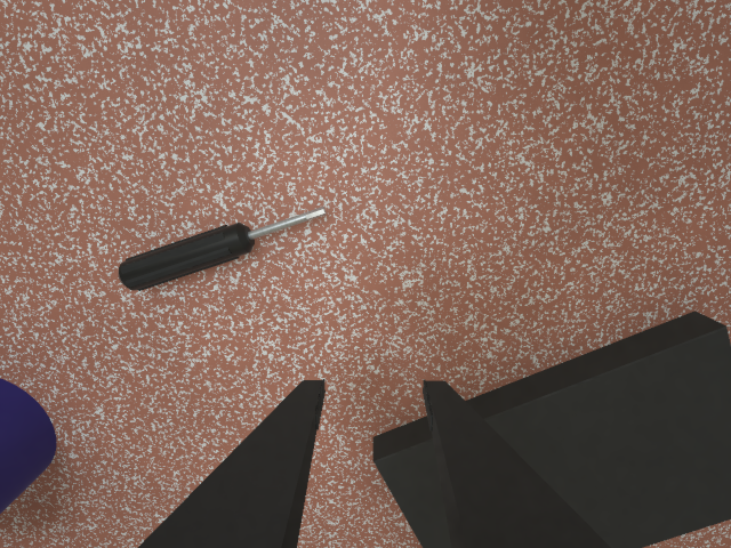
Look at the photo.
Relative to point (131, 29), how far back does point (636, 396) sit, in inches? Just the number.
1.3
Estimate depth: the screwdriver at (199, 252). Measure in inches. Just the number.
7.9
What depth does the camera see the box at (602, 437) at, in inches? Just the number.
8.9
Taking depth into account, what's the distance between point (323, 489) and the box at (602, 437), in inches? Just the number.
7.0
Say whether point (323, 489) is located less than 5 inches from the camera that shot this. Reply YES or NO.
NO
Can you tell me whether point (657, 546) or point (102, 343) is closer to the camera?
point (102, 343)
